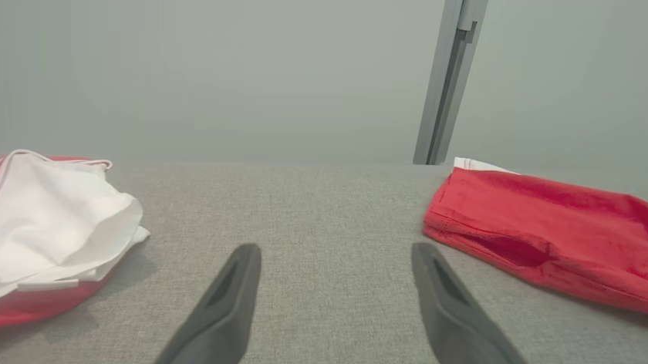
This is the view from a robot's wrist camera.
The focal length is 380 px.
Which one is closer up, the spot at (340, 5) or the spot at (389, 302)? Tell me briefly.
Closer: the spot at (389, 302)
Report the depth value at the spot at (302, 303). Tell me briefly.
227 millimeters, roughly.
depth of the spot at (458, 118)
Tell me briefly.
Depth: 711 millimeters.
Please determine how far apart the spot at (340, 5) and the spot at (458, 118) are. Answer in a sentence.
They're about 296 millimeters apart.
